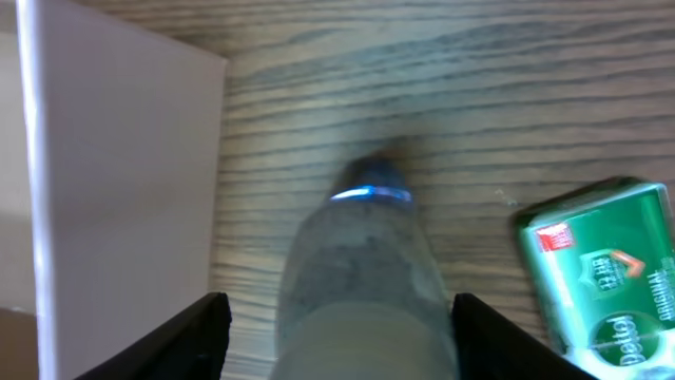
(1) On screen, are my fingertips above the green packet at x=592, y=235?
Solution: No.
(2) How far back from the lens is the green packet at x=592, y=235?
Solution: It's 14.5 cm away.
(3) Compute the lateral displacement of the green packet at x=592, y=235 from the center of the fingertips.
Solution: It's 11.0 cm to the right.
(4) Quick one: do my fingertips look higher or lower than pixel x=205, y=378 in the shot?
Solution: In the shot, the fingertips appear higher than pixel x=205, y=378.
